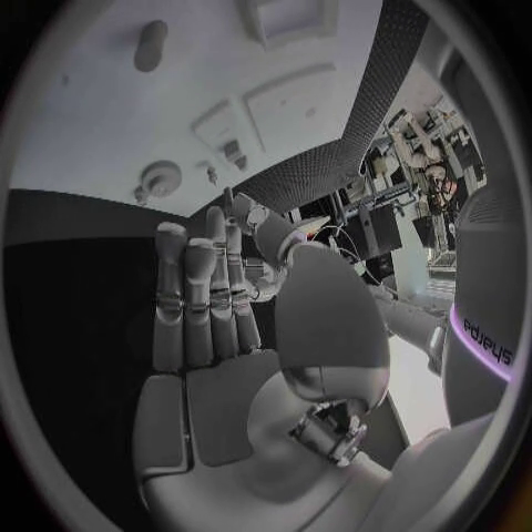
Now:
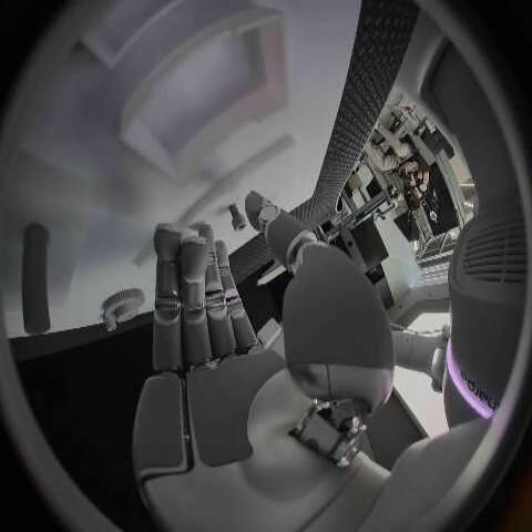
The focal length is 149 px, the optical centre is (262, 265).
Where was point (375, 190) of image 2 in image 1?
[398, 177]
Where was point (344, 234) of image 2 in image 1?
[361, 212]
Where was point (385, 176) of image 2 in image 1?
[411, 172]
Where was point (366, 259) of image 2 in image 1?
[379, 244]
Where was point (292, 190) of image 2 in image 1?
[324, 121]
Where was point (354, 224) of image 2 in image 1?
[372, 206]
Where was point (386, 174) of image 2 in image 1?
[412, 170]
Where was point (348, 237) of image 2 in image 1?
[365, 217]
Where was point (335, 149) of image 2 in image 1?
[363, 98]
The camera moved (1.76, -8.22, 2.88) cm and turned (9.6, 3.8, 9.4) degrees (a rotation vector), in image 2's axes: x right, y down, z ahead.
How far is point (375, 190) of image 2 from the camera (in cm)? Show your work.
In image 1: (398, 177)
Lens distortion: too large to triangulate
Estimated depth ≈ 106.9 cm
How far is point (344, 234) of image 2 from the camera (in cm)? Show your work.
In image 1: (361, 212)
Lens distortion: too large to triangulate
Estimated depth ≈ 108.5 cm
